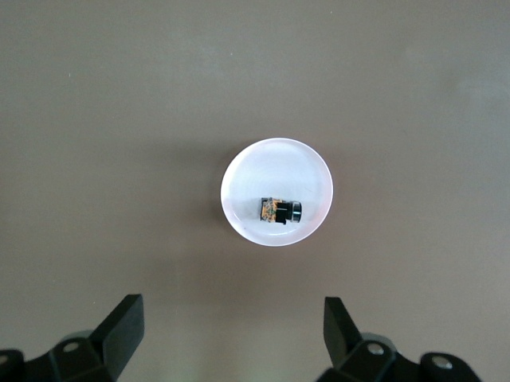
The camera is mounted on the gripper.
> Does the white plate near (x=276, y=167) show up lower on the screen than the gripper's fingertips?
no
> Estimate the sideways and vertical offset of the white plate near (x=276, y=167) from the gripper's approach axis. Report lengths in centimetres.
right by 4.7 centimetres, then up by 6.0 centimetres
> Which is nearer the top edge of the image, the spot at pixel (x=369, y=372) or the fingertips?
the fingertips
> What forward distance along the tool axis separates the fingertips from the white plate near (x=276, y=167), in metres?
0.353 metres
